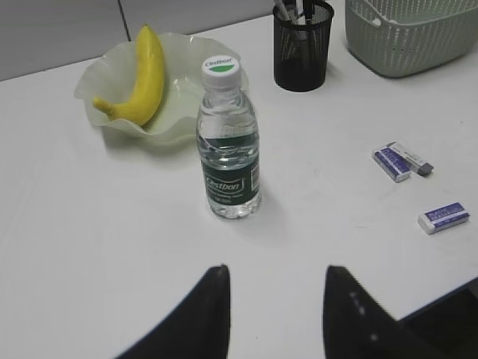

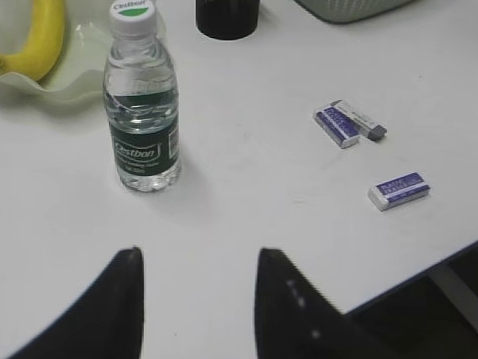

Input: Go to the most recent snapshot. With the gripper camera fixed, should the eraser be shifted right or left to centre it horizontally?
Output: left
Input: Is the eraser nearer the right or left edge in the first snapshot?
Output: right
